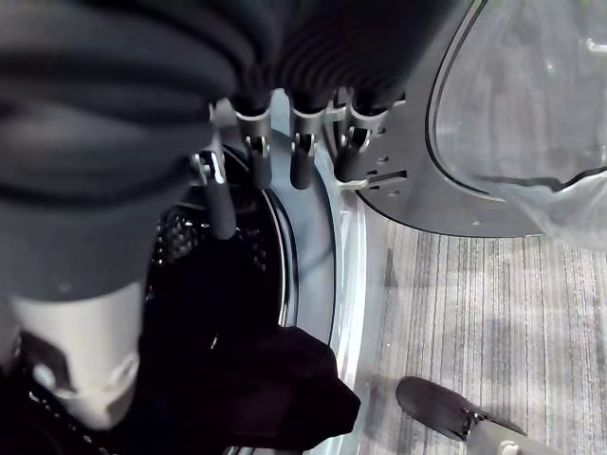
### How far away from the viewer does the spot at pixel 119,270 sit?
2.7 inches.

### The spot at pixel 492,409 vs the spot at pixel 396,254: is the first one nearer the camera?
Yes.

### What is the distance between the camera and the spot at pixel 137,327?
3.1 inches.

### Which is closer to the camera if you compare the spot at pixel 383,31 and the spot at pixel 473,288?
The spot at pixel 383,31.

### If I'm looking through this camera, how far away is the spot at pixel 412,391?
20.0 inches.

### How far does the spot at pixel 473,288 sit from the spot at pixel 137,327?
24.1 inches.

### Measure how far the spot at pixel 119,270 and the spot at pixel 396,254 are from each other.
24.1 inches.

